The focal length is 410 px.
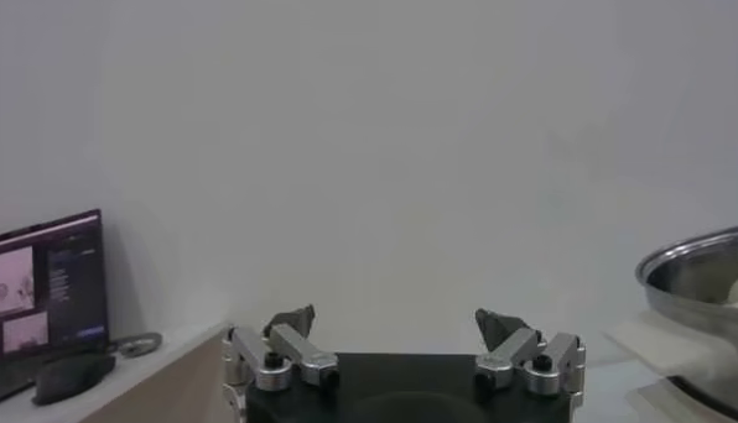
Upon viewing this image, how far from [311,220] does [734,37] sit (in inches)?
27.40

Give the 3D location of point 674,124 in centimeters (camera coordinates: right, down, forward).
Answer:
(45.8, -13.1, 59.3)

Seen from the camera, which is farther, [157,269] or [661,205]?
[157,269]

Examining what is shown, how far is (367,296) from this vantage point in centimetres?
70.0

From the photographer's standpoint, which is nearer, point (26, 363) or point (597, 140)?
point (597, 140)

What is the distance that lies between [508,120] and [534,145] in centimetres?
5.6

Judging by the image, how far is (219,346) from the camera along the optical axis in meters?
0.76

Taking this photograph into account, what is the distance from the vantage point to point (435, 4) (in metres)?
0.65

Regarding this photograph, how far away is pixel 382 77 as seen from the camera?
67.3 centimetres

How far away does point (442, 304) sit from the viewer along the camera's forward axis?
0.68m

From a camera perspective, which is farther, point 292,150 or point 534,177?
point 292,150

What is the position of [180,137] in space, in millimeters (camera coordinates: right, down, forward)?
(-342, -133, 747)

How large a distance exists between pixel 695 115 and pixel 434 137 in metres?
0.39

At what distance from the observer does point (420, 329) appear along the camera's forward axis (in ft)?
2.25

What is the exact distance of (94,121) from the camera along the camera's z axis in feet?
2.55

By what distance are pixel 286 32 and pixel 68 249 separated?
0.57 m

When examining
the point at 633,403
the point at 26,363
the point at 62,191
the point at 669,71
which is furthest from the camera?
the point at 62,191

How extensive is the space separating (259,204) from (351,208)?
0.17 m

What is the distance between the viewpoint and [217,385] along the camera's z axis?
767 millimetres

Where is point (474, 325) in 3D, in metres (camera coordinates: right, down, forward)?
(0.176, 0.190, 0.669)

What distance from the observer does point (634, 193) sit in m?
0.61

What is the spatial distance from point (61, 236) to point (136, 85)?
12.54 inches

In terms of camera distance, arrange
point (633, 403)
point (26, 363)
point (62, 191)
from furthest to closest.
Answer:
point (62, 191)
point (26, 363)
point (633, 403)
